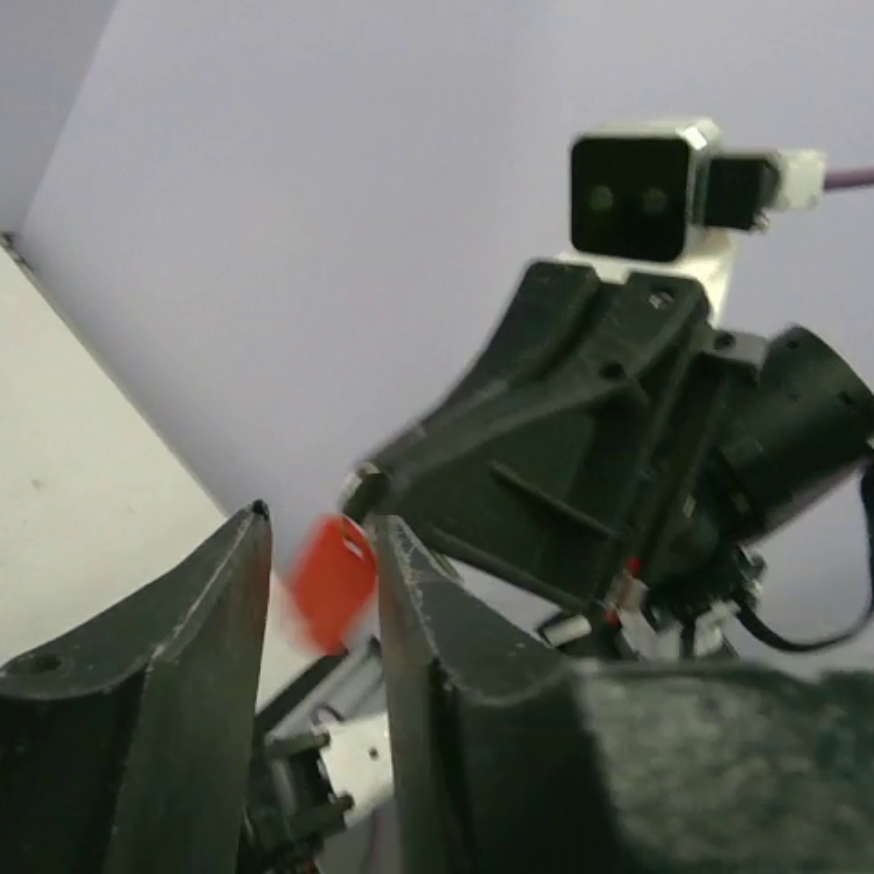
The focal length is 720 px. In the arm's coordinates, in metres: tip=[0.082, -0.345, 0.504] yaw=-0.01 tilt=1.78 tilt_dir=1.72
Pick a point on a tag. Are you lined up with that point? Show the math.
Tag: pixel (334, 574)
Spot straight below the gripper: (299, 548)
Error right in the image: about 0.010 m
Error up in the image: about -0.001 m
Image right, in the arm's axes = (cos(yaw), sin(yaw)) = (cos(-0.01), sin(-0.01)) = (1.000, -0.010)
Image up, in the arm's axes = (-sin(yaw), cos(yaw)) = (0.010, 1.000)
Move = error right * image right + error up * image up = 0.010 * (1.000, -0.010) + (-0.001) * (0.010, 1.000) = (0.010, -0.001) m
Target = tip + move = (0.082, -0.345) + (0.010, -0.001) = (0.092, -0.346) m
Distance to move = sqrt(0.010^2 + (-0.001)^2) = 0.010 m
Lined up (within 0.02 m)? 0.010 < 0.02, so yes
